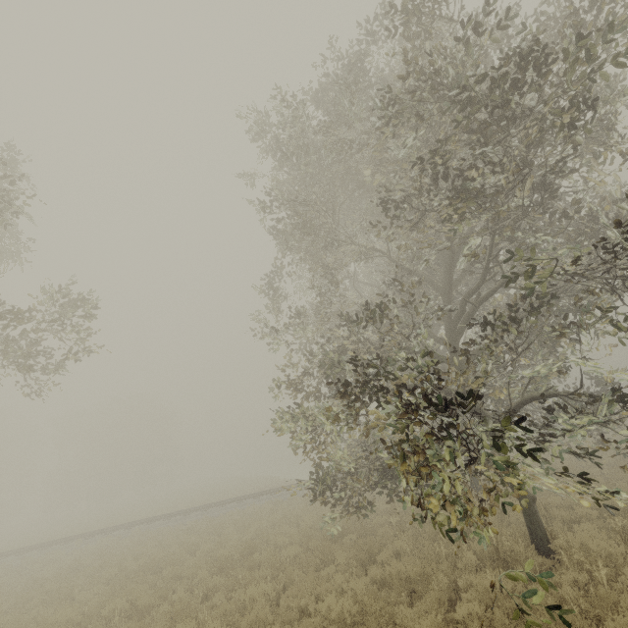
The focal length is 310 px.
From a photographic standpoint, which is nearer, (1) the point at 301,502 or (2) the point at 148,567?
(2) the point at 148,567

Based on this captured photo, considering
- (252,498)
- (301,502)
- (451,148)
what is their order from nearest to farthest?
(451,148), (301,502), (252,498)

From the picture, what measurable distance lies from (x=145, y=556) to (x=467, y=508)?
51.6 ft

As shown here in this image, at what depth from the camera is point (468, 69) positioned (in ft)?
17.5

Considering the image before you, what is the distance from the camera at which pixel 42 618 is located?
912 cm

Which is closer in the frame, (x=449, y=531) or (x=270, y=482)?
(x=449, y=531)

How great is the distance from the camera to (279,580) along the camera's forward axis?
9.08 meters

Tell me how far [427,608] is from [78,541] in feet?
75.1

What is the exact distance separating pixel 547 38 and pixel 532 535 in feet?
40.1

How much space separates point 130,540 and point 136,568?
24.1 feet

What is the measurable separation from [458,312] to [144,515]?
110 ft

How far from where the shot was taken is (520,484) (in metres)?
4.18

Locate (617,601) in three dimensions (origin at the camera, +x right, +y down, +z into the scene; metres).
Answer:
(5.02, 4.76, 5.19)

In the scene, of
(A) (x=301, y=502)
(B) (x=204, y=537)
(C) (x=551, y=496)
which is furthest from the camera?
(A) (x=301, y=502)

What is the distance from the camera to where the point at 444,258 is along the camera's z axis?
400 inches

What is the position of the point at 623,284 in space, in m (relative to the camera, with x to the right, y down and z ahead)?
(5.43, -0.52, 5.50)

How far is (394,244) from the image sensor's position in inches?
481

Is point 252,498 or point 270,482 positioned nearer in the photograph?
point 252,498

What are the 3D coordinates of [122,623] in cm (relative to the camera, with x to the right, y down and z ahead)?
(-524, 846, 858)

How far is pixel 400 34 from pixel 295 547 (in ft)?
51.2
